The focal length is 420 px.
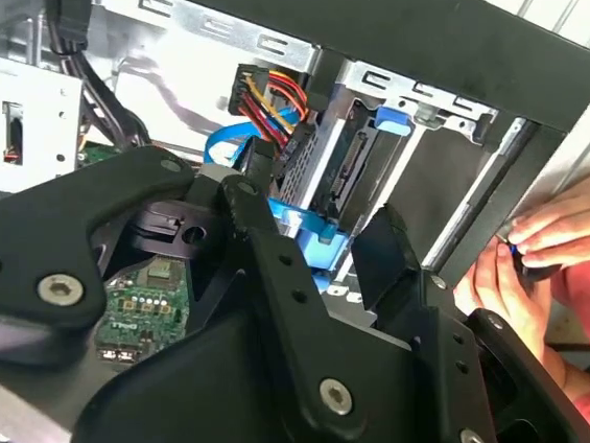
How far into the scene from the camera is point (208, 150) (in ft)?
0.683

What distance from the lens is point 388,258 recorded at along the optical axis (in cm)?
13.3

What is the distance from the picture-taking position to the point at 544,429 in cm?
8.8

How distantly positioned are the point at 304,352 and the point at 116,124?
191 millimetres

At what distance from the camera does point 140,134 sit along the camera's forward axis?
268 mm

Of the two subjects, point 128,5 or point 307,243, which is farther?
point 307,243

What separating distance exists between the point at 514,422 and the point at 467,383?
26mm

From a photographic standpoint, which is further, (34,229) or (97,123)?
(97,123)

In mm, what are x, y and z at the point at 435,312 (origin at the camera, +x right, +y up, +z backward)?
(34, -22, -99)

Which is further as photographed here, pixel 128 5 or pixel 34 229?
pixel 128 5

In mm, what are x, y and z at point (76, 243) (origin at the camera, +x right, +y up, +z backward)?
(-37, -4, -70)

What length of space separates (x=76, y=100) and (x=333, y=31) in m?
0.107

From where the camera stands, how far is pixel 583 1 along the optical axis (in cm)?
34.3

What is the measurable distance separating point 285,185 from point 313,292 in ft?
0.653

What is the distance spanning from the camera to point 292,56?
16.6cm

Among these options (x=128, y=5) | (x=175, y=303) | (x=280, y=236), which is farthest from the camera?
(x=175, y=303)

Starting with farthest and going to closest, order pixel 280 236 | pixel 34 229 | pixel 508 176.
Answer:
pixel 508 176
pixel 280 236
pixel 34 229

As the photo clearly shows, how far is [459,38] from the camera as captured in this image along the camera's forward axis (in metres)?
0.167

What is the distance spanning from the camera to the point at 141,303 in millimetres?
431

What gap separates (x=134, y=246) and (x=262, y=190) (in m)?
0.038

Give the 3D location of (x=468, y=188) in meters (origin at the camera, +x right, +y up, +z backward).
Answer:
(0.094, 0.018, -0.225)

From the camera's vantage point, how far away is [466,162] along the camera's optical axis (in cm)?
24.1

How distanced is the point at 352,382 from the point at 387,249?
0.074m
